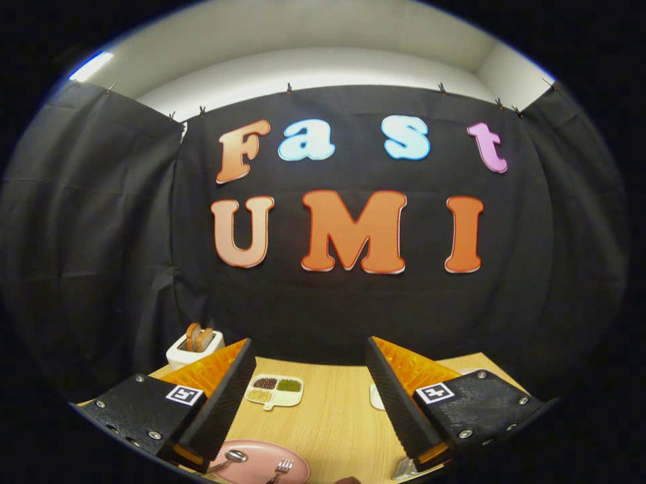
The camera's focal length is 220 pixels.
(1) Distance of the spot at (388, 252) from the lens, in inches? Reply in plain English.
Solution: 29.5 inches from the camera.
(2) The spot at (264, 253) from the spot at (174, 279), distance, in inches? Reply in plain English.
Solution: Straight line: 20.4 inches.
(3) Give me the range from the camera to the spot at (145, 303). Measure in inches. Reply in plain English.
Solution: That's 29.0 inches.
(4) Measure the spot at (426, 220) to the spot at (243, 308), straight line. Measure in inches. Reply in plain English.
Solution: I get 32.8 inches.
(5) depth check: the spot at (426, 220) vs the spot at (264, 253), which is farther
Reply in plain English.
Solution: The spot at (264, 253) is further away.
